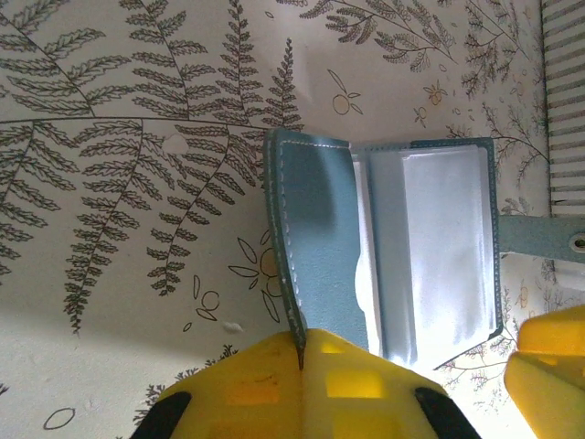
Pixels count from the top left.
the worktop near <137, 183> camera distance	96 millimeters
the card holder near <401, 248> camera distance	136 millimeters
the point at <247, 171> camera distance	115 millimeters
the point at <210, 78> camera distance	108 millimeters
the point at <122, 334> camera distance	94 millimeters
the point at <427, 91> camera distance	170 millimeters
